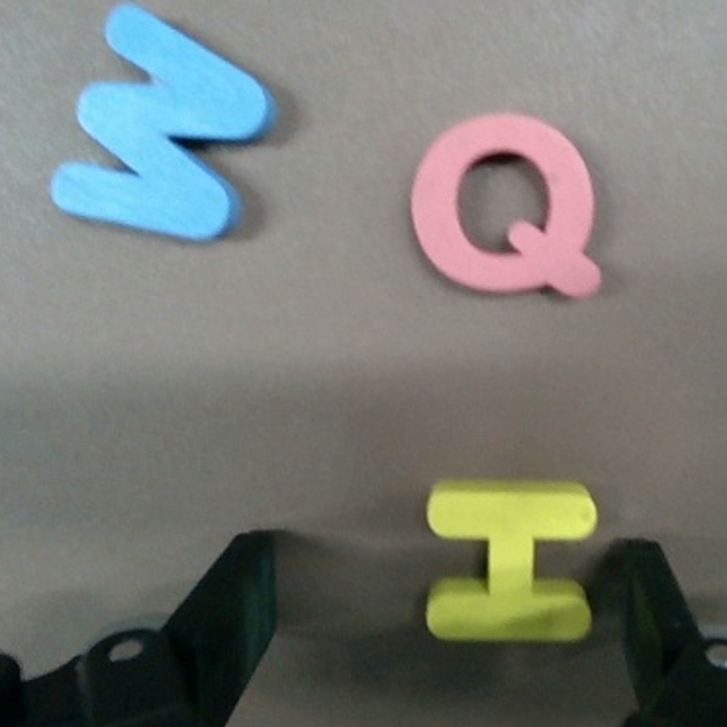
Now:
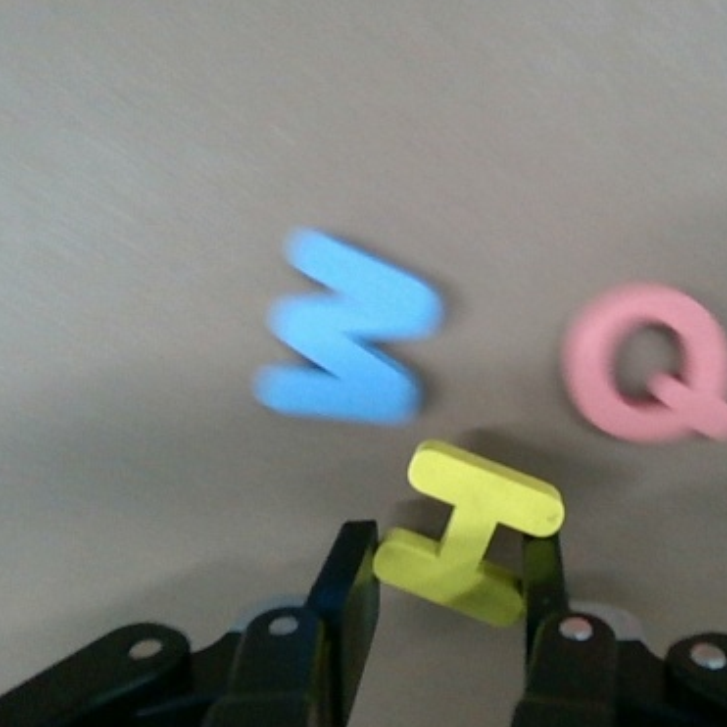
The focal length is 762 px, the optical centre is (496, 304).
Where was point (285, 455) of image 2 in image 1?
[78, 272]
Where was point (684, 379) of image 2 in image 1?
[543, 225]
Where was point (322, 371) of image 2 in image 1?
[127, 170]
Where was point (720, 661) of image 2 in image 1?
on the gripper
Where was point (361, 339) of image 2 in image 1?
[176, 138]
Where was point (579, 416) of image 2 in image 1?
[419, 254]
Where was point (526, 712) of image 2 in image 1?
on the gripper
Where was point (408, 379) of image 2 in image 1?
[228, 192]
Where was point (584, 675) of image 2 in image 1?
on the gripper
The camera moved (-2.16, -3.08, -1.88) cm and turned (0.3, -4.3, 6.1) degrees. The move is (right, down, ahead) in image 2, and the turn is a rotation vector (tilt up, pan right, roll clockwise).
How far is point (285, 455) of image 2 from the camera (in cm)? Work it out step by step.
In image 1: (78, 272)
Lens distortion: small
With the camera's turn undone = (78, 272) rotated by (-0.3, 4.3, -6.1) degrees = (149, 317)
Disparity in y = 317 - 455 = -138 px
Pixels from centre = 317 - 304 = 13 px
Depth = (focal length · move down - pixels from centre · move ahead) / disparity = (762 · (-3.08) - 13 · (-1.88)) / (-138) = (-2346.96 - (-24.44)) / (-138) = -2322.52 / (-138) = 16.8 cm
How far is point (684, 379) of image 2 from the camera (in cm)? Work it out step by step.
In image 1: (543, 225)
Lens distortion: small
With the camera's turn undone = (543, 225) rotated by (-0.3, 4.3, -6.1) degrees = (592, 221)
Disparity in y = 221 - 379 = -158 px
Pixels from centre = 221 - 304 = -83 px
Depth = (focal length · move down - pixels from centre · move ahead) / disparity = (762 · (-3.08) - (-83) · (-1.88)) / (-158) = (-2346.96 - 156.04) / (-158) = -2503 / (-158) = 15.8 cm
